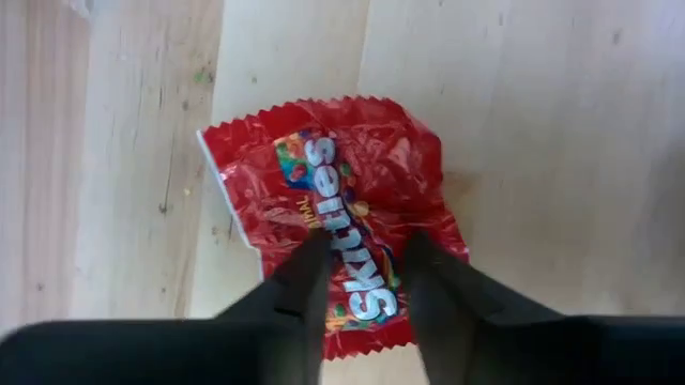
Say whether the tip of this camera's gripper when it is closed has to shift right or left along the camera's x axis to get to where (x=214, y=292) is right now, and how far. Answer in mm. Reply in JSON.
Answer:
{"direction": "left", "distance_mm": 42}

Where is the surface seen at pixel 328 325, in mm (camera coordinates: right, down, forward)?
(-3, 34, 88)

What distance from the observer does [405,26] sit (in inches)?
3.07

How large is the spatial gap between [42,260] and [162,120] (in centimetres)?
4.8

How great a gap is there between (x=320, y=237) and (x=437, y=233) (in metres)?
0.029

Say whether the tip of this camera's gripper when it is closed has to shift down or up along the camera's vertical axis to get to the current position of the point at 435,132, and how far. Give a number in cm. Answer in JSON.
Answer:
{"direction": "up", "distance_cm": 3.2}

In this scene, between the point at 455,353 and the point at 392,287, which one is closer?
the point at 455,353

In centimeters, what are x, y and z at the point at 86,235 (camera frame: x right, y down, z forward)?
(-6.4, 1.1, 8.6)

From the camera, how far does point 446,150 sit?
82mm

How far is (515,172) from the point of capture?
0.082m

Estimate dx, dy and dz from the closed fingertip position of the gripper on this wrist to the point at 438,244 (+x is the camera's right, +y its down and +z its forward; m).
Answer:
(0.014, -0.005, -0.021)

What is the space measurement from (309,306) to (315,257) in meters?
0.017

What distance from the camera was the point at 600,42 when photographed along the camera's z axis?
77mm

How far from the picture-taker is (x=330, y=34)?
0.079 m

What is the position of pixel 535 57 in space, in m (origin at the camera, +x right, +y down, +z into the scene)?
(0.044, -0.030, 0.078)

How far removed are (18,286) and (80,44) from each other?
0.065 metres

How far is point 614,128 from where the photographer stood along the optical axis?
79 millimetres

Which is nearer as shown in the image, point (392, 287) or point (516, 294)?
point (516, 294)

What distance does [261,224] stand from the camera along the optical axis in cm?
8.4

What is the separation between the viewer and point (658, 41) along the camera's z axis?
76 mm

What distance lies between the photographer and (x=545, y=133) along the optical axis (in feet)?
0.264

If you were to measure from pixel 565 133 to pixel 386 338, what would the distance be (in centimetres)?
6.5

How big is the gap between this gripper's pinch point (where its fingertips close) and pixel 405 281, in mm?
19

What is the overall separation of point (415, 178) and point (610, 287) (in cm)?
5.6
